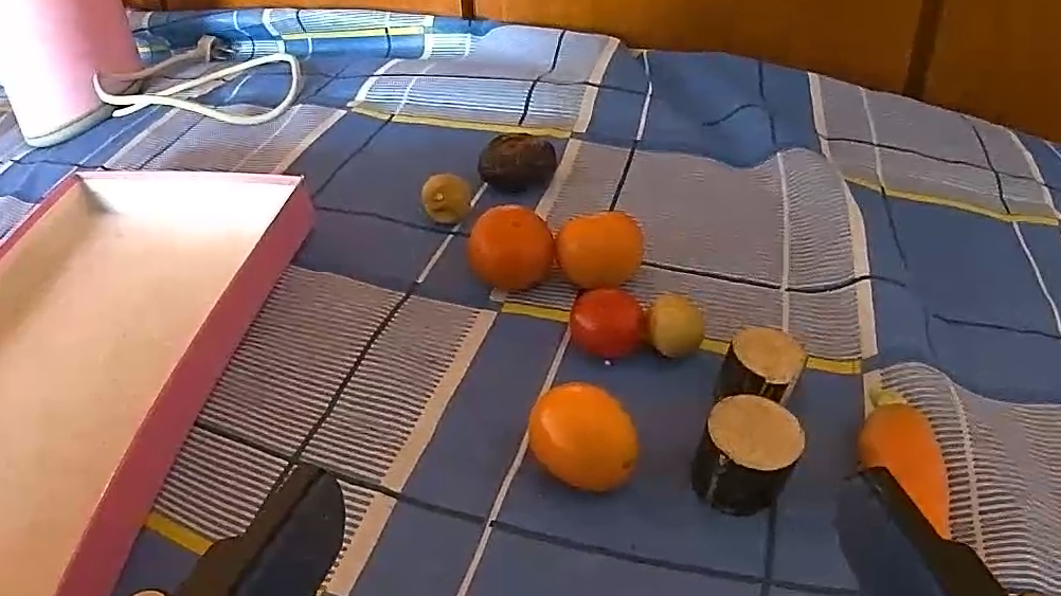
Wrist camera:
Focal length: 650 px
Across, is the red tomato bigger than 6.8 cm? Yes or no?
No
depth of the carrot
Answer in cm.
About 20.6 cm
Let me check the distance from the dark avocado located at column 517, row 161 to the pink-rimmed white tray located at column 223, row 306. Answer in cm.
About 18.0 cm
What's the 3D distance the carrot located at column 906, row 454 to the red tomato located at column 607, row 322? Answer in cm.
About 12.9 cm
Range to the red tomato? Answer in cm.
About 26.6 cm
